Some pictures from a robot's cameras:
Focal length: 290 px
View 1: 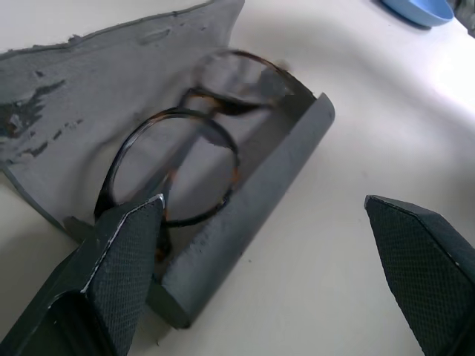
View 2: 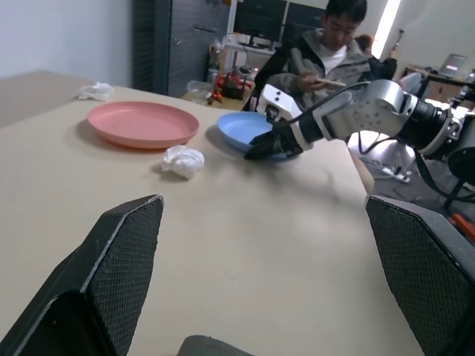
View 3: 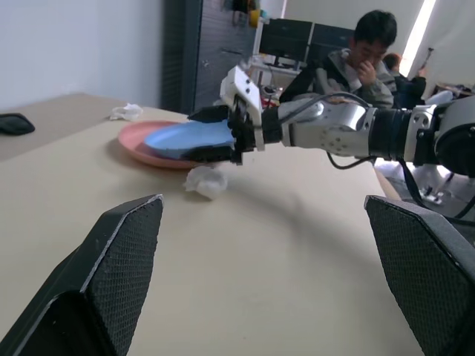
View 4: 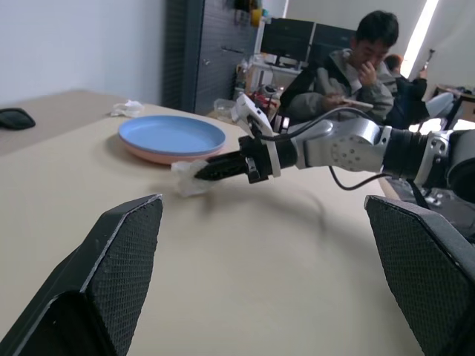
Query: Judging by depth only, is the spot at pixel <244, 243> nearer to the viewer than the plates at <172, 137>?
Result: yes
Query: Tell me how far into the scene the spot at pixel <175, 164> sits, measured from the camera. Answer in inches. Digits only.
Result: 16.1
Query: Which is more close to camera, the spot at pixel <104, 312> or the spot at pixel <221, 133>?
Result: spot at pixel <104, 312>
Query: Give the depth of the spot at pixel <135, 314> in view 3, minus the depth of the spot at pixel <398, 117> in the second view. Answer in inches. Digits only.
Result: -11.8
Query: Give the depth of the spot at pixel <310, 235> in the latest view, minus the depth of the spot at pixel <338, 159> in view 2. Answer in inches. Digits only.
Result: -8.2
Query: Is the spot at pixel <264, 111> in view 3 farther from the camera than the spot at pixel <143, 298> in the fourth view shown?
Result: yes
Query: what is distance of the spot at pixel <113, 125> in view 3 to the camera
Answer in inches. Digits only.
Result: 24.6
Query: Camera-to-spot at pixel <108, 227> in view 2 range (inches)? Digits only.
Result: 2.8
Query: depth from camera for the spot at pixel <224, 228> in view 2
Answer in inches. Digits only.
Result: 13.2
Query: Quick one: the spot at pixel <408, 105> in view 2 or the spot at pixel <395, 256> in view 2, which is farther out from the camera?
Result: spot at pixel <408, 105> in view 2
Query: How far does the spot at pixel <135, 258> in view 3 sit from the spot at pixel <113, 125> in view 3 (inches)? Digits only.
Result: 24.1
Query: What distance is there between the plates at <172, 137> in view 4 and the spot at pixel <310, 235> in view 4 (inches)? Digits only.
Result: 13.4
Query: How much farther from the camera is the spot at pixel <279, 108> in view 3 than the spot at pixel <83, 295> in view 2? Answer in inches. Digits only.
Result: 13.7
